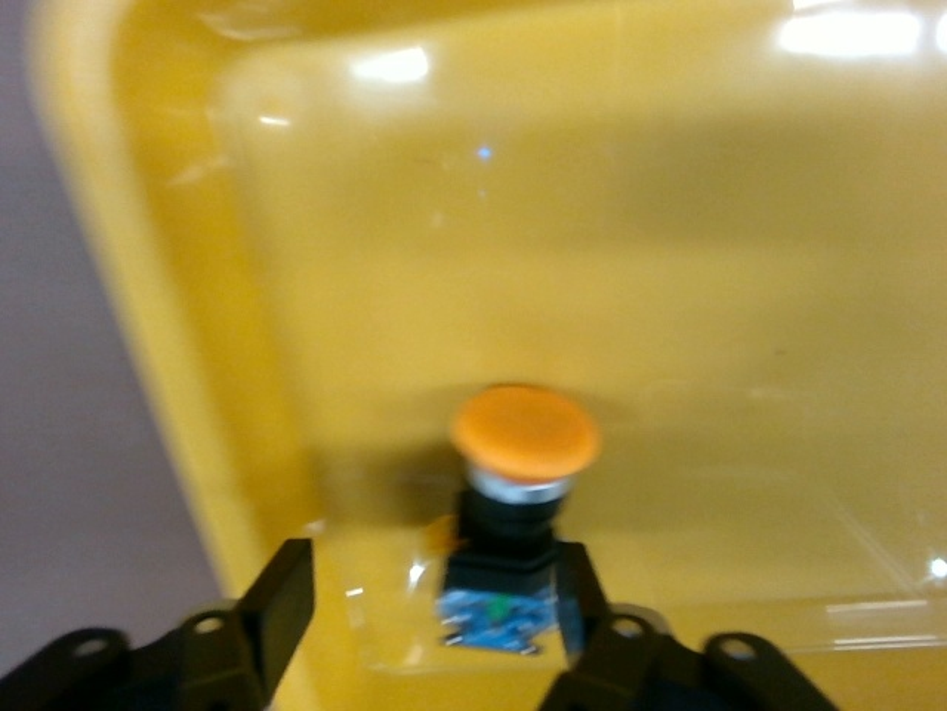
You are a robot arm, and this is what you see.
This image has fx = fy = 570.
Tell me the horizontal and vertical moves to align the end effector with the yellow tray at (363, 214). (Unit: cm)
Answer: Left by 1.9 cm, then up by 9.9 cm
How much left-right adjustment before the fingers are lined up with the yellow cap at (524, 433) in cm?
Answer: Right by 2.3 cm
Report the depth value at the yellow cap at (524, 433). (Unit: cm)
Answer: Roughly 15.1 cm
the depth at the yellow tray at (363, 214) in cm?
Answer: Roughly 15.2 cm
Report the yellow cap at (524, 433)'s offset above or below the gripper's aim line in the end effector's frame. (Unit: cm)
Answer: Up by 4.1 cm
